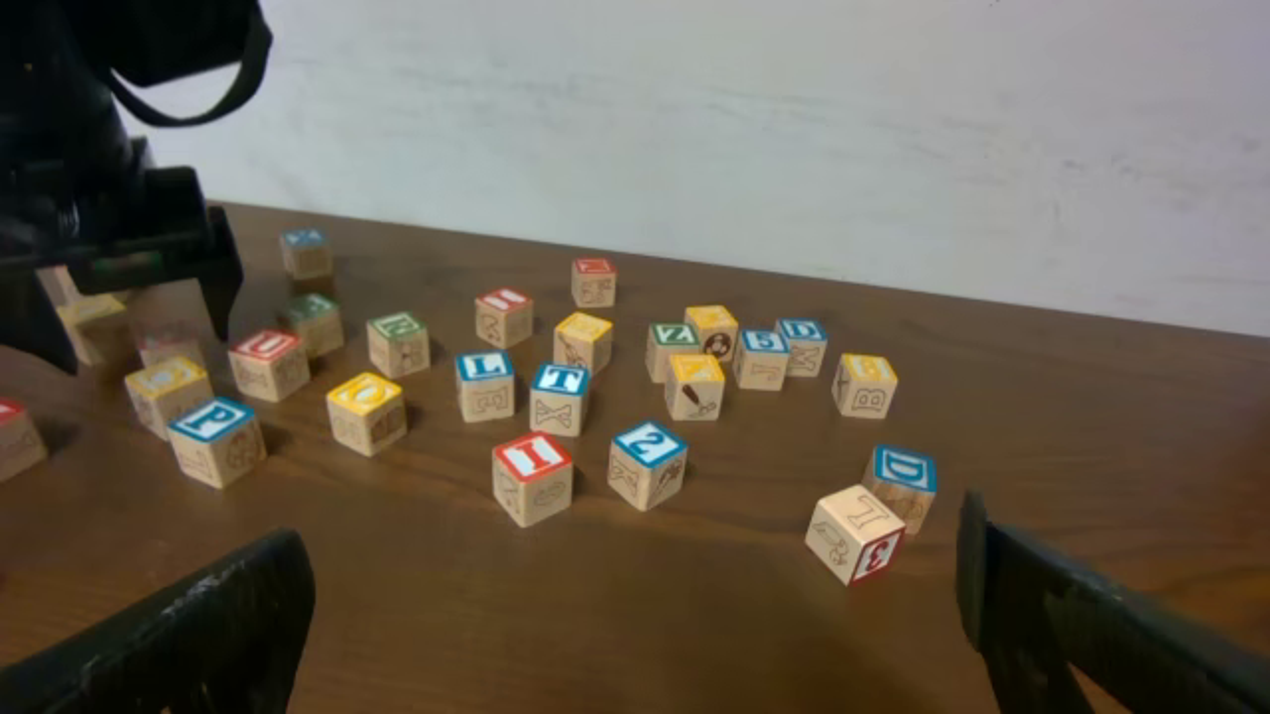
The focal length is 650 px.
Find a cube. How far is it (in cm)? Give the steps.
Position in the image: (858, 528)
Edge pixels: (818, 503), (887, 565)
Span in pixels = √((887 − 818)² + (565 − 503)²) = 93 px
Real span ≈ 4.5 cm
Distance = focal length × real span / span in pixels = 650 × 4.5 / 93 = 31.5 cm
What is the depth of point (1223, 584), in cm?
32.7
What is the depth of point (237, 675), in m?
0.077
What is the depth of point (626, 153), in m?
0.579
